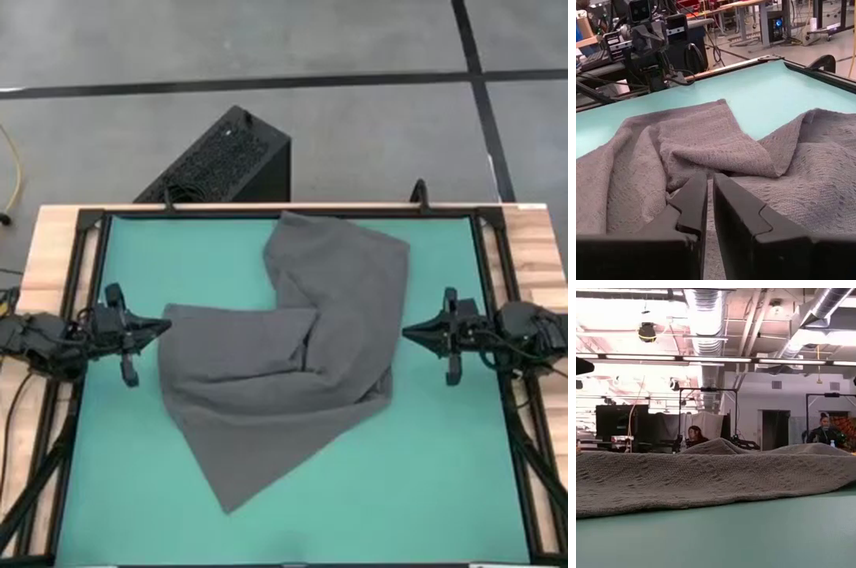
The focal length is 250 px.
distance, fingertips to the towel at [745, 155] - 253 millimeters.
